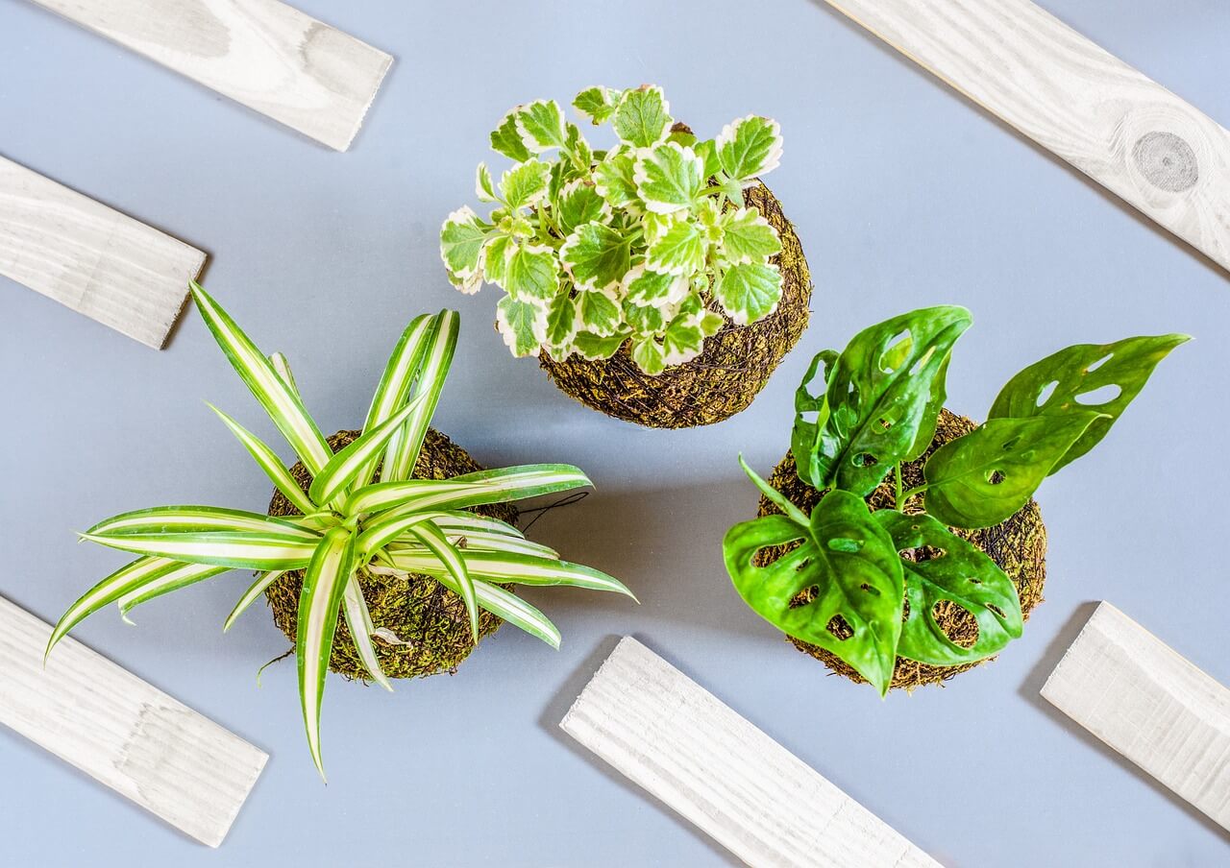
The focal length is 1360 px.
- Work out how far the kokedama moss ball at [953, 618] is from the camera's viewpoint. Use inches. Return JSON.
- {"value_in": 22.2}
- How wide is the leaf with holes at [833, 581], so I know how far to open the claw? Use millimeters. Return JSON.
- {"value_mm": 71}
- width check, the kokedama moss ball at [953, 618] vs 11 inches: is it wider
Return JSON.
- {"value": false}
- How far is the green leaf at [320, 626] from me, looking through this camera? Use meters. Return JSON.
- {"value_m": 0.532}
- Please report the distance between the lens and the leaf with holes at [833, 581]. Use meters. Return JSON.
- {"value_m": 0.496}
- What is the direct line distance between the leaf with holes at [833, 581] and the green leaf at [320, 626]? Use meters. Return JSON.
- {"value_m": 0.199}
